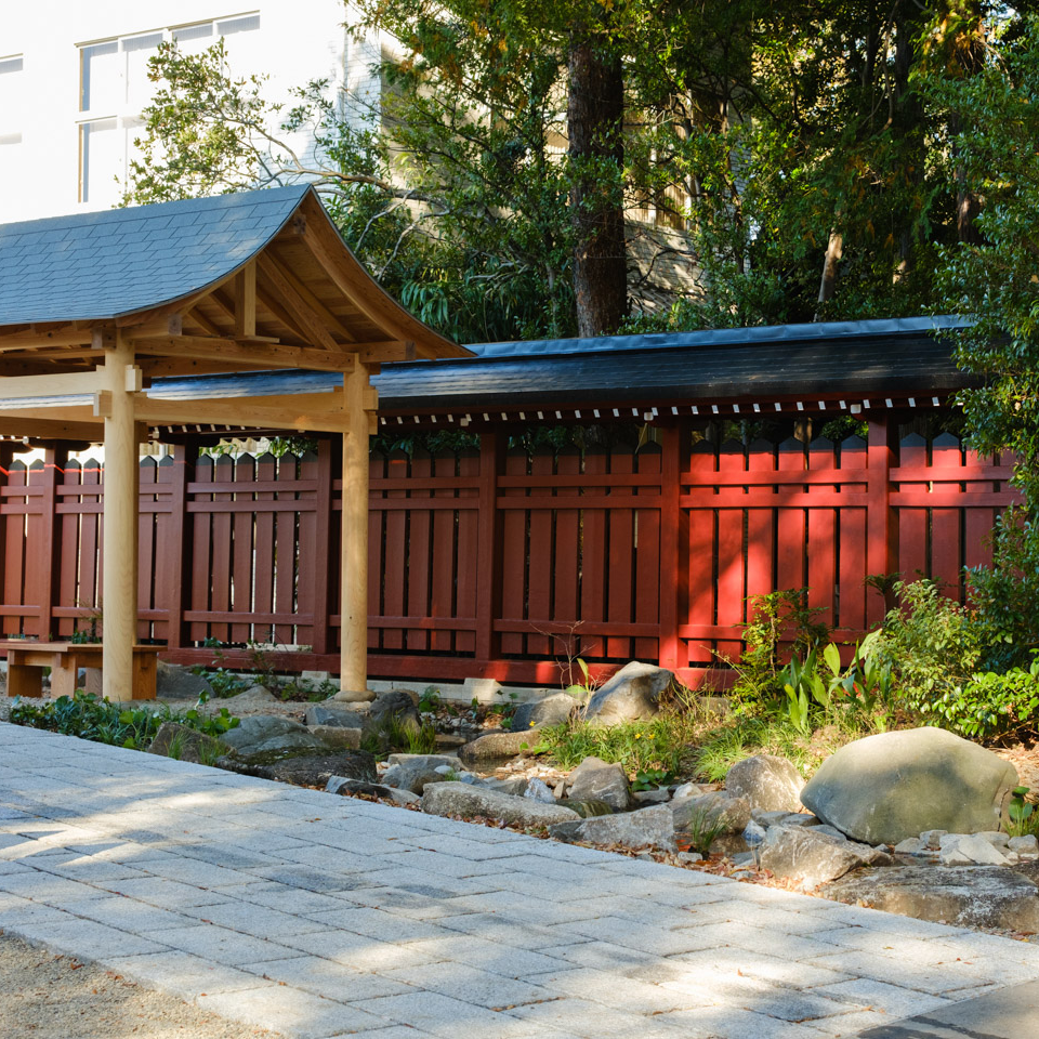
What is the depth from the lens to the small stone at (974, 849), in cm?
603.9
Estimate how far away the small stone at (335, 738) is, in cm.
903.1
